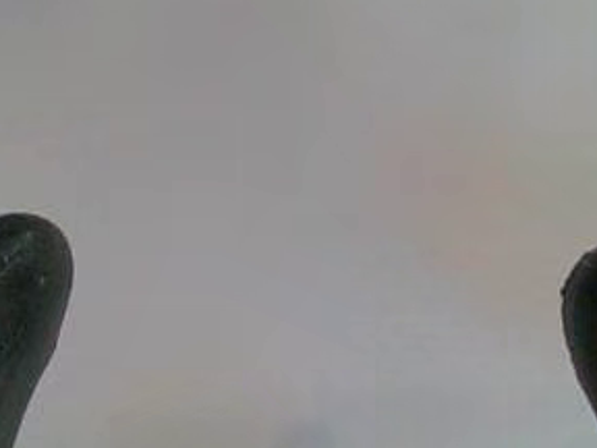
[request] I'm checking: the point at column 370, row 440 further than 40 cm from the camera?
[reply] no
[request] I'm checking: the point at column 287, row 422 further than 9.5 cm from the camera?
[reply] yes
[request] I'm checking: the point at column 289, row 436 further than 10 cm from the camera?
[reply] yes
[request] I'm checking: the point at column 583, row 366 further than 20 cm from the camera?
[reply] no
